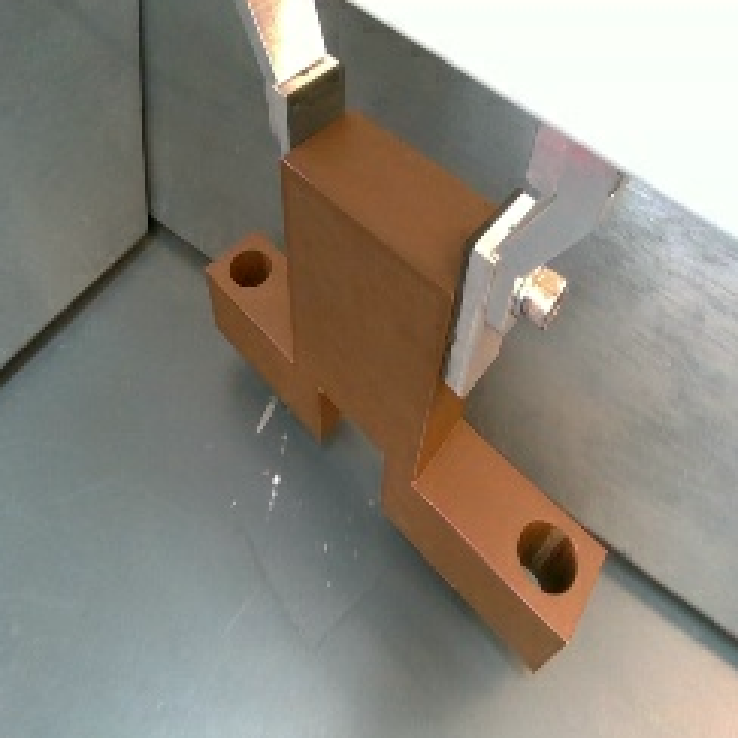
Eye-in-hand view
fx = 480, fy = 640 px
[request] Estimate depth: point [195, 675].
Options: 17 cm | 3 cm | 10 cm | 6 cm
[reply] 17 cm
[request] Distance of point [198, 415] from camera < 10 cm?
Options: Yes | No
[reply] No
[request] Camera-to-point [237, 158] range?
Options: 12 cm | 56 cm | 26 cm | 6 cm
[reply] 26 cm
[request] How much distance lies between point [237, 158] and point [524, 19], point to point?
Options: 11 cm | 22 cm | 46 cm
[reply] 22 cm
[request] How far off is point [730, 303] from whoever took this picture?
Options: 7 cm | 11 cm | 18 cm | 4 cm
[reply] 18 cm
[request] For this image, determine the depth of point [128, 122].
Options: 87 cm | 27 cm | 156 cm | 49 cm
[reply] 27 cm
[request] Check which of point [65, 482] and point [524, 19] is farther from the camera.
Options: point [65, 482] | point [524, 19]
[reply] point [65, 482]
